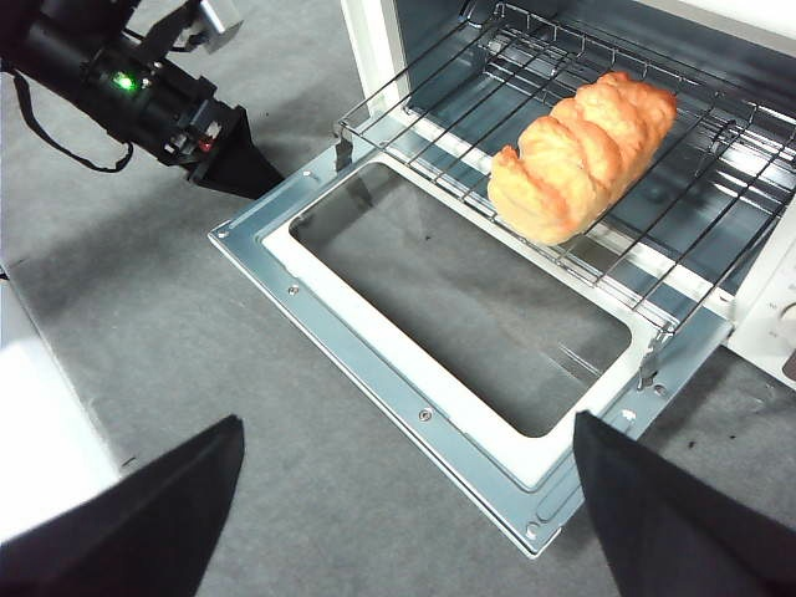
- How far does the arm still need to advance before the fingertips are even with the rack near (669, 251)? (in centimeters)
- 21.8 centimeters
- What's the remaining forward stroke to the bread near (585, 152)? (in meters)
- 0.180 meters
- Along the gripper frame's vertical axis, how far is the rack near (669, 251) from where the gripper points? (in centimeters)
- down by 2.4 centimeters
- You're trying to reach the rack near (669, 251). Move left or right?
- right
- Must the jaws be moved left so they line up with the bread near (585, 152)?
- no
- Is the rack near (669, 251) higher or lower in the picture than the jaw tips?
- higher
